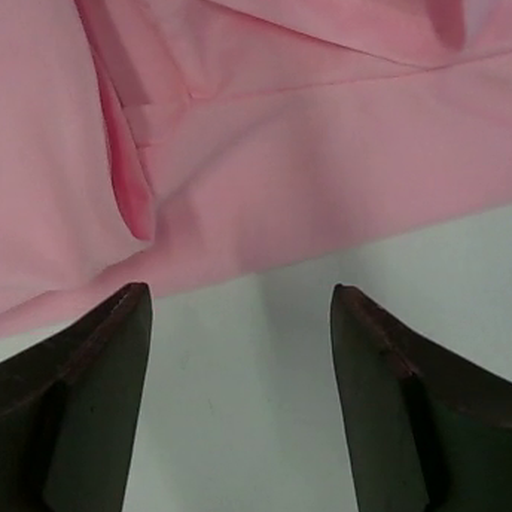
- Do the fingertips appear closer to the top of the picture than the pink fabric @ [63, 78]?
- No
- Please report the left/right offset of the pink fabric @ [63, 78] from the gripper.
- 0.056 metres left
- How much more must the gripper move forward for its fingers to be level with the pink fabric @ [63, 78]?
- Approximately 0.071 metres
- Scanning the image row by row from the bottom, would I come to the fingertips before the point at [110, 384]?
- No
